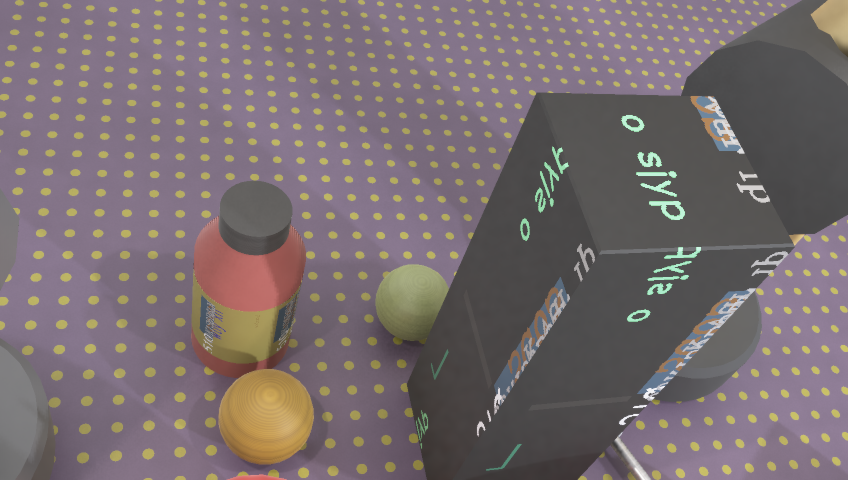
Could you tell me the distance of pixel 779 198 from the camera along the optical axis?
358mm

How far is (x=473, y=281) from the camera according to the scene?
353 millimetres

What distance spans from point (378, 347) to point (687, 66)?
36.2 cm

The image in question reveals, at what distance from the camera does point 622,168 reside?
0.908 feet

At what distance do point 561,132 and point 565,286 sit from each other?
4.9cm

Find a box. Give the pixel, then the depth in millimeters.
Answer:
(589, 283), 267 millimeters

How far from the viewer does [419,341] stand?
1.536ft

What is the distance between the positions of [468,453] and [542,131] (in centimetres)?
14.8

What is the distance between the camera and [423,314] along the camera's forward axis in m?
0.440

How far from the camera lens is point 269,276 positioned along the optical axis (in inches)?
14.77

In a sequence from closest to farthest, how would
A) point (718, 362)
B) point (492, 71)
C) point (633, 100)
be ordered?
1. point (633, 100)
2. point (718, 362)
3. point (492, 71)

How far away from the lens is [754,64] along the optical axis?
340 millimetres

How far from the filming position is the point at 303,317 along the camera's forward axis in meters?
0.461

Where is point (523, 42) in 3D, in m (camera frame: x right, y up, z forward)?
(0.073, 0.145, 0.643)

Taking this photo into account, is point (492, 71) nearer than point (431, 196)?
No

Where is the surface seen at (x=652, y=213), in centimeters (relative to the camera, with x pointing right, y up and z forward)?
(7.0, 0.8, 26.8)

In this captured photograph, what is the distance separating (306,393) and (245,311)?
4.8cm

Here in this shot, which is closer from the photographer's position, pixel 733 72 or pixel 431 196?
pixel 733 72
